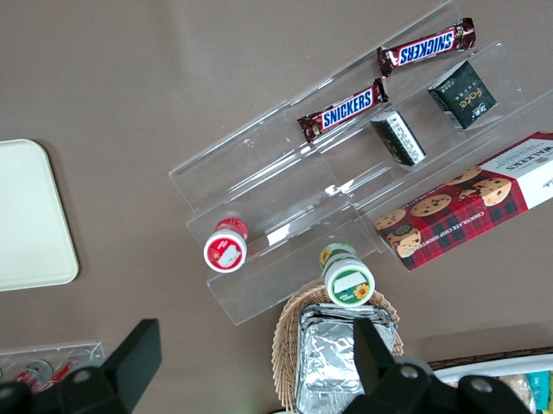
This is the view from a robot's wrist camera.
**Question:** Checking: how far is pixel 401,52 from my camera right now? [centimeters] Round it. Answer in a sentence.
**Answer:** In camera coordinates, pixel 401,52 has a depth of 48 cm.

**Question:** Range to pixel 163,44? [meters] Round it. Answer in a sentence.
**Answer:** The distance between the lens and pixel 163,44 is 0.52 m.

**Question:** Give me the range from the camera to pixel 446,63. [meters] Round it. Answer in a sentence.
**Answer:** In this image, the depth of pixel 446,63 is roughly 0.52 m.

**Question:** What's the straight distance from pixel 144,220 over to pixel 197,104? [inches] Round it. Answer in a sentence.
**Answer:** A string stretched from pixel 144,220 to pixel 197,104 would measure 8 in.

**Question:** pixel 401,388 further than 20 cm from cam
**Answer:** Nope.

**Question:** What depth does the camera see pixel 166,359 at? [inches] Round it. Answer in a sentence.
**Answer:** The range from the camera to pixel 166,359 is 26 in.

